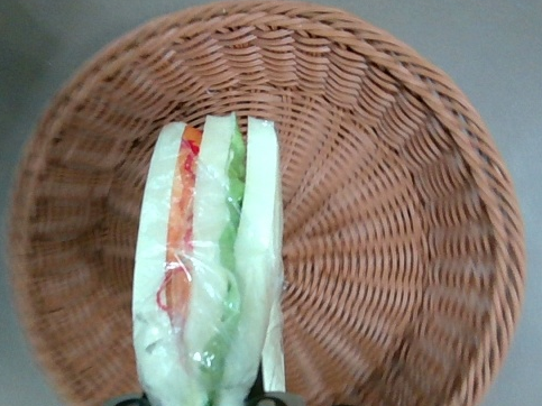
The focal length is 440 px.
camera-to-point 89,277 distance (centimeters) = 29.2
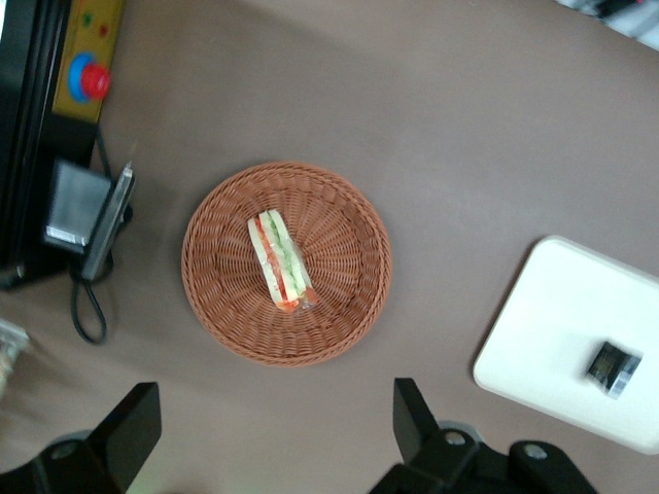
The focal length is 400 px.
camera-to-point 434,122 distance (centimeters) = 58.3
